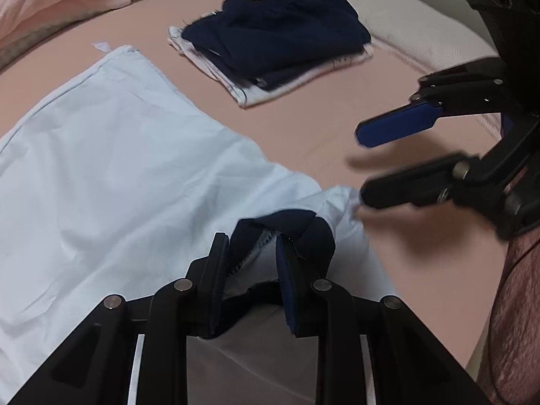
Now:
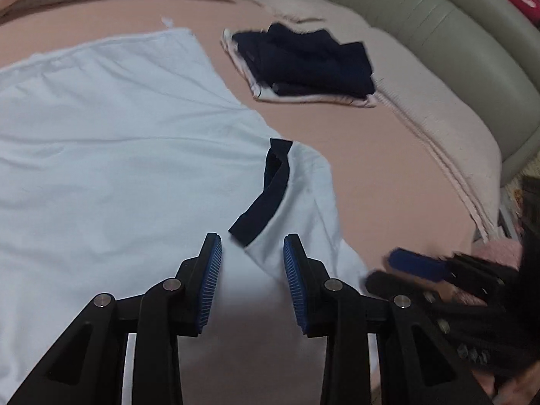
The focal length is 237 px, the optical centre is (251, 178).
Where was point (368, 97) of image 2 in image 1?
[365, 47]
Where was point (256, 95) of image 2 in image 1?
[242, 102]
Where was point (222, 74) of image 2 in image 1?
[187, 89]
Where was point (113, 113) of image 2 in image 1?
[77, 214]
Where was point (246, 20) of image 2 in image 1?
[191, 6]
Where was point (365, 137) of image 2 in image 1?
[383, 102]
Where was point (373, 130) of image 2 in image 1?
[387, 87]
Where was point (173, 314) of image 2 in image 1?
on the gripper
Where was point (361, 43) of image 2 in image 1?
out of view
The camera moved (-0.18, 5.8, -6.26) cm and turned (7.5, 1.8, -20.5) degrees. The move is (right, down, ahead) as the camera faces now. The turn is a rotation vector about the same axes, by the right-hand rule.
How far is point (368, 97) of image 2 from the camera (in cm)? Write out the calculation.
In image 1: (365, 47)
Lens distortion: too large to triangulate
Depth ≈ 36.6 cm
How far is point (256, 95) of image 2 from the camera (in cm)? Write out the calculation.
In image 1: (242, 102)
Lens distortion: small
With the camera's turn undone = (242, 102) rotated by (-7.5, -1.8, 20.5) degrees = (256, 135)
Shift in y = 135 - 95 = 40 px
Pixels from centre = 135 - 178 = -43 px
Depth = (focal length × move down - pixels from centre × move ahead) / shift = (237 × 5.8 - (-43) × (-6.26)) / 40 = (1374.6 - 269.18) / 40 = 1105.42 / 40 = 27.6 cm
